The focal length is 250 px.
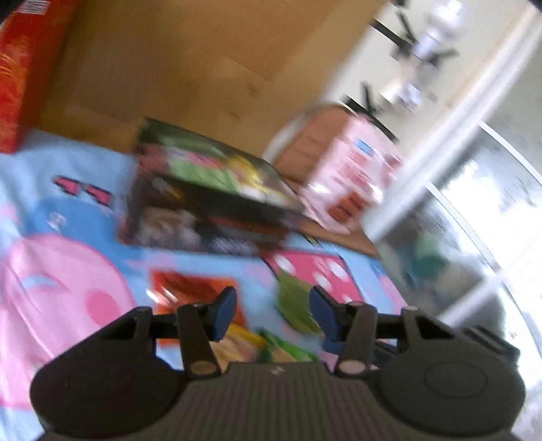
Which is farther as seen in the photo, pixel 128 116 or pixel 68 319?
pixel 128 116

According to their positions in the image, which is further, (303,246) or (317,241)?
(317,241)

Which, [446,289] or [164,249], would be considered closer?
[164,249]

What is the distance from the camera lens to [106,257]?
0.593 ft

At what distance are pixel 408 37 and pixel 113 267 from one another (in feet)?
2.012

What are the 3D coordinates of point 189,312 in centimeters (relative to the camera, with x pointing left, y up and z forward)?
(3.4, -3.0, 9.0)

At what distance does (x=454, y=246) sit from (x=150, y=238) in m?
0.698

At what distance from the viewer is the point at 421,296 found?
2.035 ft

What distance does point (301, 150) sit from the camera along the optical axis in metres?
0.472

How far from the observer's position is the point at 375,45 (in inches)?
13.87

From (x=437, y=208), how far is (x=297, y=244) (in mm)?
481

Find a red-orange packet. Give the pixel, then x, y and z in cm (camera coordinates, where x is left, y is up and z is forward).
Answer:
(193,292), at (7.5, -5.2, 21.1)

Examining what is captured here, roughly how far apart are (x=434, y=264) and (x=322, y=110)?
20.06 inches

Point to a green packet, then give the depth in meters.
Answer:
(296, 302), 0.298 meters

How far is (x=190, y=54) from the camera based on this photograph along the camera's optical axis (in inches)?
10.63

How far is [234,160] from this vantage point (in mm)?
312

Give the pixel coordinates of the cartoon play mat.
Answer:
(61, 271)

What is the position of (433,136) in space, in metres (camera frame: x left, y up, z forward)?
(-0.447, 0.278, 0.589)

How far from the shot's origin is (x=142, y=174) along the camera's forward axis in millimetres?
168

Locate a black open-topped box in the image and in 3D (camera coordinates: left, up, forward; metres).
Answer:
[210,207], at (0.061, 0.023, 0.220)

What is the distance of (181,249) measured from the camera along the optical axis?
0.786ft
